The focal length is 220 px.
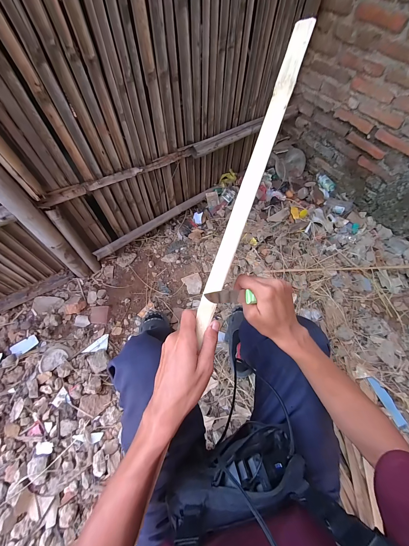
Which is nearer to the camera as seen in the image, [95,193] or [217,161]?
[95,193]

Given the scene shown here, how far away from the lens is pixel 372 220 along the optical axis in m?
1.337

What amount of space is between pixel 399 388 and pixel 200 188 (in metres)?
1.388

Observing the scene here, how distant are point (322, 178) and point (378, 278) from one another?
71.3cm

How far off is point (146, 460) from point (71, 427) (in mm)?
791

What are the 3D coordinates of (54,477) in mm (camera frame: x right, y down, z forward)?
(-520, 711, 751)

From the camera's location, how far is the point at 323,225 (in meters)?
1.287

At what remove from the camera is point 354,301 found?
1.107 m

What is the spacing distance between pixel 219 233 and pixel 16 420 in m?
1.230

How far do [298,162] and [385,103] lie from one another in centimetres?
47.3

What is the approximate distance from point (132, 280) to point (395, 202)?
152.3 cm

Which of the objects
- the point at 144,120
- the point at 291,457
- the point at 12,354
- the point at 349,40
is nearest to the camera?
the point at 291,457

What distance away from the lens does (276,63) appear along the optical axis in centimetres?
103.7

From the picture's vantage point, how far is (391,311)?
1091 mm

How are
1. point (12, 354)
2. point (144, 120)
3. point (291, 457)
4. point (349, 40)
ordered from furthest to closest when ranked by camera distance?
1. point (349, 40)
2. point (12, 354)
3. point (144, 120)
4. point (291, 457)

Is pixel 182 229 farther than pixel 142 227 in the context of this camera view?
Yes

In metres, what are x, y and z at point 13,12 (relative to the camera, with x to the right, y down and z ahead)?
(-0.444, -0.604, 0.501)

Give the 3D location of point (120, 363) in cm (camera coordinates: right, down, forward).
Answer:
(-15.8, 17.1, 40.7)

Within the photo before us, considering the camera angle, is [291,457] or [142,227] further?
[142,227]

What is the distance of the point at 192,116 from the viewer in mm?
969

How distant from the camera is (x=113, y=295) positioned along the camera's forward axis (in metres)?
1.094

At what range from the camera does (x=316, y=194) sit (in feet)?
4.478

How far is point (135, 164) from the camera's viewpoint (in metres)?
0.942
